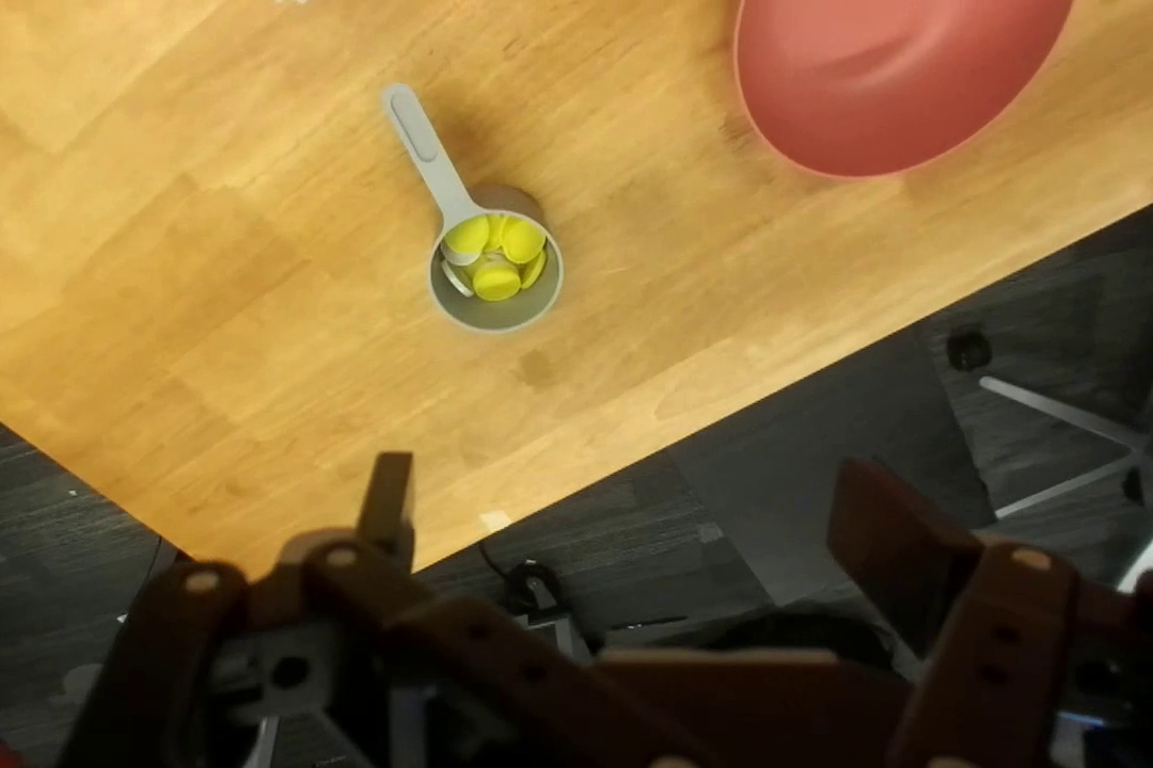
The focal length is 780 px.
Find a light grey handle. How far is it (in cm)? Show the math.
Location: (410, 121)
Opposite edges: (394, 84), (464, 219)
Apparent size = √((464 - 394)² + (219 - 84)²) = 152 px
Real size ≈ 8.4 cm
Distance from the camera = focal length · real size / apparent size = 780 · 8.4 / 152 = 43.1 cm
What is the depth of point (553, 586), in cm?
182.1
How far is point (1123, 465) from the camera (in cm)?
153.4
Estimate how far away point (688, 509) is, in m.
1.710
